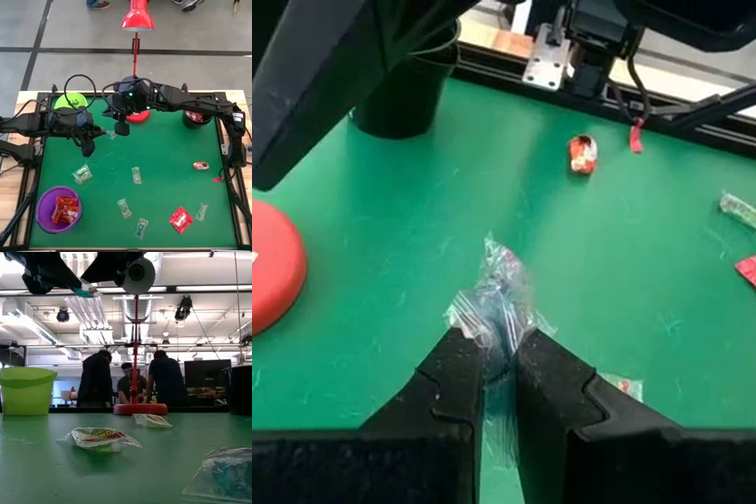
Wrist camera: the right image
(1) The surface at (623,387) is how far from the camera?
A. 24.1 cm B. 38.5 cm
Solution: B
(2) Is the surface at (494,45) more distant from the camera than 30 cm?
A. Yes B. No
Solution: A
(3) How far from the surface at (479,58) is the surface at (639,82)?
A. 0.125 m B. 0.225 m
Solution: B
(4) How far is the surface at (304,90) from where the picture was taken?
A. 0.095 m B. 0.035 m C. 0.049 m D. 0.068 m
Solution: D
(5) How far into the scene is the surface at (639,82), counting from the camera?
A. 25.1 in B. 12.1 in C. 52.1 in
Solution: A
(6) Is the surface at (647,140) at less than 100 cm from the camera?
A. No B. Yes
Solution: B
